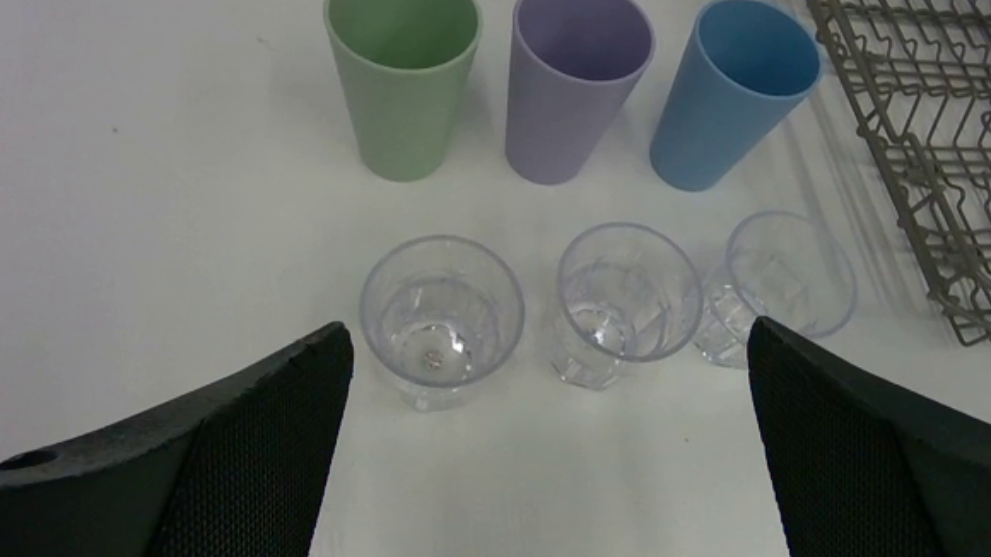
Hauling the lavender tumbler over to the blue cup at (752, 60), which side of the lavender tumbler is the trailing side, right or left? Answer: Left.
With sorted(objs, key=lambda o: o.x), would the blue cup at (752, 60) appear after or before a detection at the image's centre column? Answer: After.
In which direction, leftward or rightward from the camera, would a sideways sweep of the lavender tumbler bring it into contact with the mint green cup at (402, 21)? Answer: Leftward.
